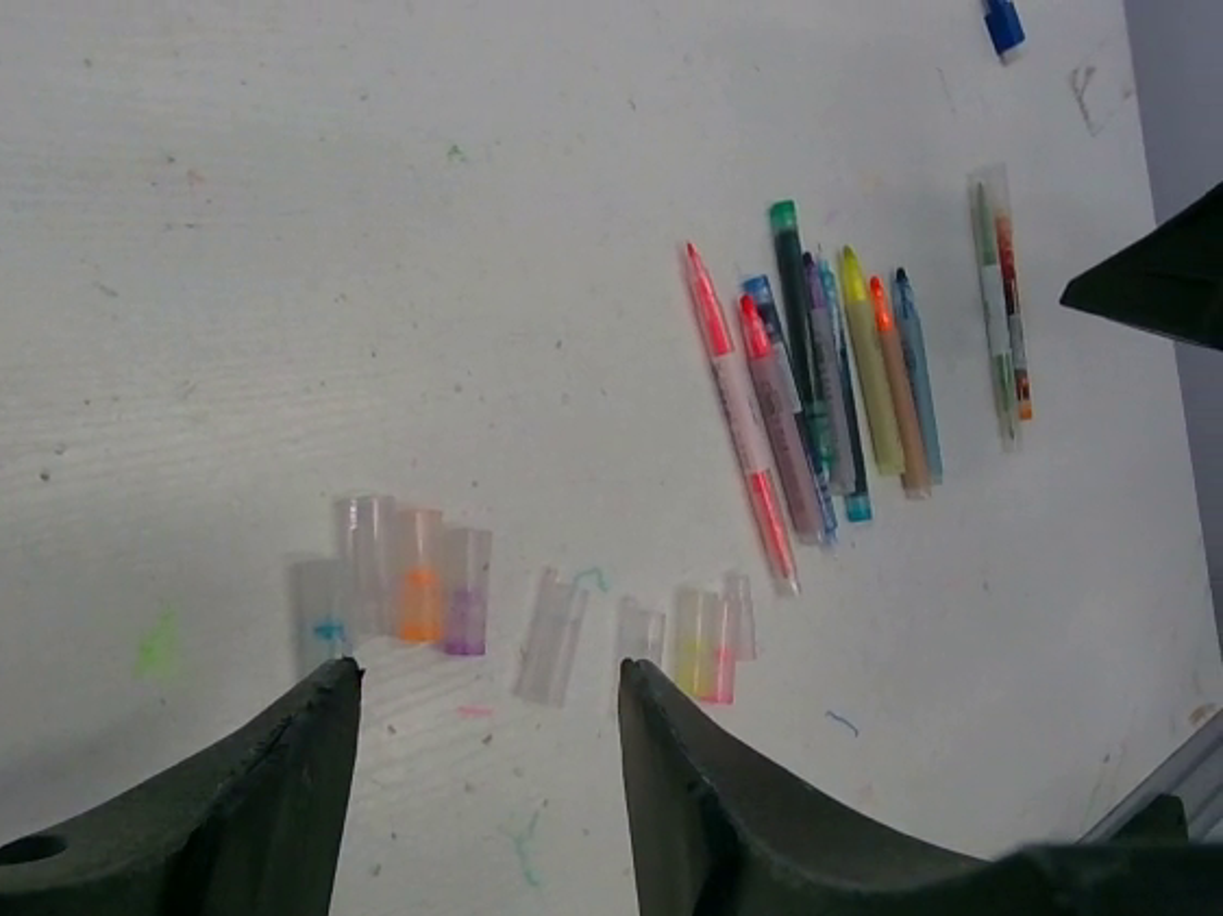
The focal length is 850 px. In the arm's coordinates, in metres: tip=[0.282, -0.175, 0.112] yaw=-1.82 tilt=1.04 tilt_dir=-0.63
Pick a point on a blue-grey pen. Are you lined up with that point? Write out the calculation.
Blue-grey pen: at (906, 314)
Spot straight below the gripper: (304, 645)
Offset right in the image ≈ 0.285 m
Offset up in the image ≈ 0.150 m
Image right, in the arm's axes = (cos(yaw), sin(yaw)) = (cos(-1.82), sin(-1.82)) = (-0.247, -0.969)
Image up, in the arm's axes = (-sin(yaw), cos(yaw)) = (0.969, -0.247)
Move = offset right × image right + offset up × image up = 0.285 × (-0.247, -0.969) + 0.150 × (0.969, -0.247) = (0.075, -0.313) m
Target = tip + move = (0.282, -0.175) + (0.075, -0.313) = (0.357, -0.488) m
Distance to move = √(0.075² + (-0.313)²) = 0.322 m
Lined up (within 0.02 m)? 0.322 ≥ 0.02, so no
